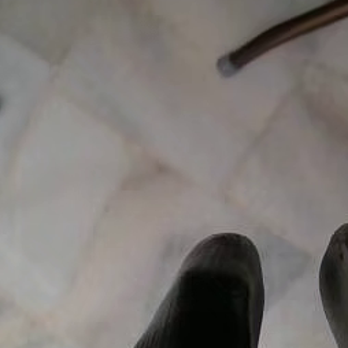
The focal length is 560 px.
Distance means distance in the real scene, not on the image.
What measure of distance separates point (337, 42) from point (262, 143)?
15.7 centimetres

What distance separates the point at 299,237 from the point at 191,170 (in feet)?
0.531

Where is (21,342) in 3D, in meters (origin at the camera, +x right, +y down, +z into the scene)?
(-0.198, 0.222, 0.749)

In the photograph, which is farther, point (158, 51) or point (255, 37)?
point (158, 51)

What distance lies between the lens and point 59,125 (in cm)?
78.9

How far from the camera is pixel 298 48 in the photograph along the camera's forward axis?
0.700 metres

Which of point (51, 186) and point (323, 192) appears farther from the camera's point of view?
point (51, 186)

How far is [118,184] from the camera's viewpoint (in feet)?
2.433

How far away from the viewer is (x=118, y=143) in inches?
29.63

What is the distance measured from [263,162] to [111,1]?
32.9 cm

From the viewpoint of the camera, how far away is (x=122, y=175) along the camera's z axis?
0.742 m

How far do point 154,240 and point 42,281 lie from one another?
0.161 metres

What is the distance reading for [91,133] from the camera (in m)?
0.769

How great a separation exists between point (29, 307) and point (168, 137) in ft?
0.947

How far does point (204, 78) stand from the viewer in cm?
73.2

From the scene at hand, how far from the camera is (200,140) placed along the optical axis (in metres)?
0.718

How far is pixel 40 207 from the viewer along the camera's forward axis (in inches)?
30.40

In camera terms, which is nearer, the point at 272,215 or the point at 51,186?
the point at 272,215

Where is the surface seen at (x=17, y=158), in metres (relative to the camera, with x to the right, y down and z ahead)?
(-0.211, -0.020, 0.801)

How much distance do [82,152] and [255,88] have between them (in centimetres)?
24.5

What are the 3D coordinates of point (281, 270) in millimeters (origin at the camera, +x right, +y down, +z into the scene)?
(132, 118, 663)
